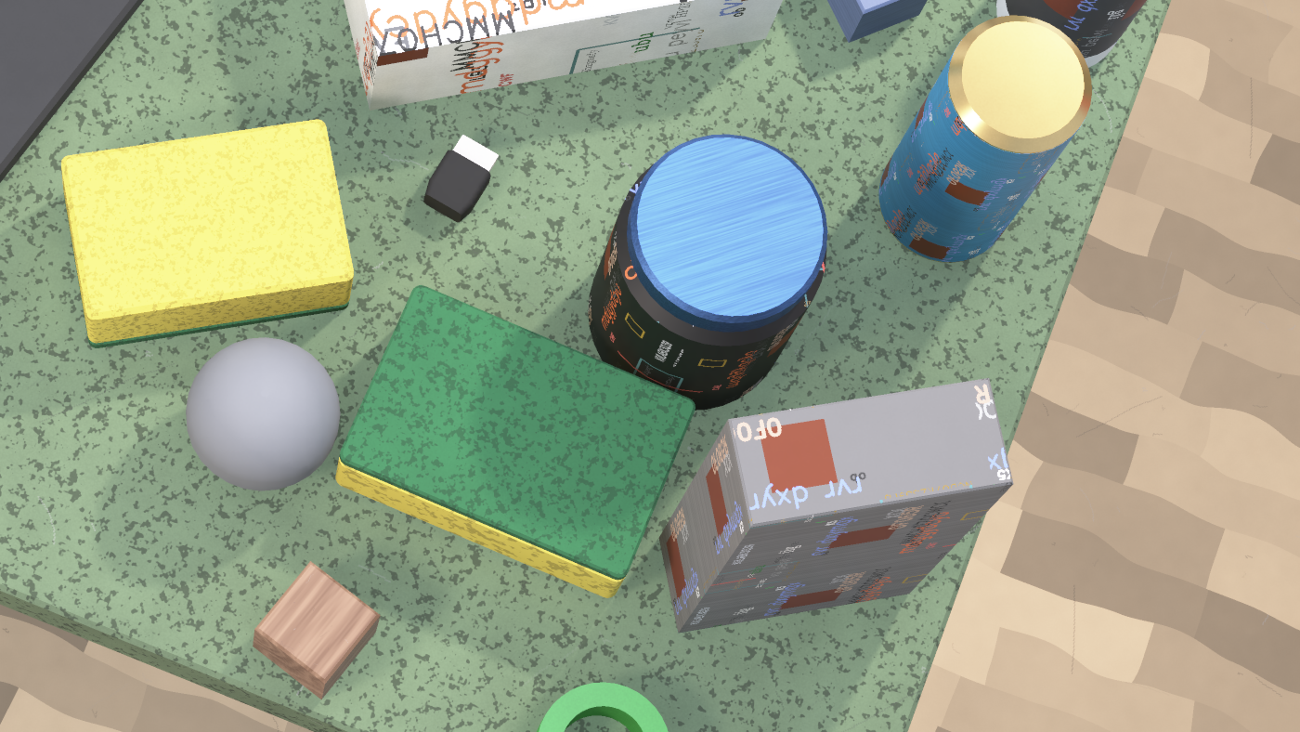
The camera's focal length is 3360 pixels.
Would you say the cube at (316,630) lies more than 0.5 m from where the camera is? Yes.
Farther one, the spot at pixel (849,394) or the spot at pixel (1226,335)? The spot at pixel (1226,335).
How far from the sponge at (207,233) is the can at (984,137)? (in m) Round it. 0.3 m.
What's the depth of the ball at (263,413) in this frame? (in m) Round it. 1.2 m.
